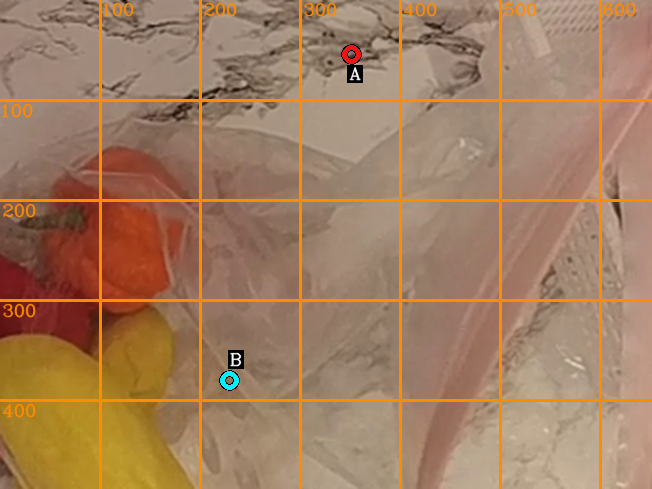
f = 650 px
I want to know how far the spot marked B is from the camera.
351 millimeters
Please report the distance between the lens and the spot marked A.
425 millimeters
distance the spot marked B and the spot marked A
227 millimeters
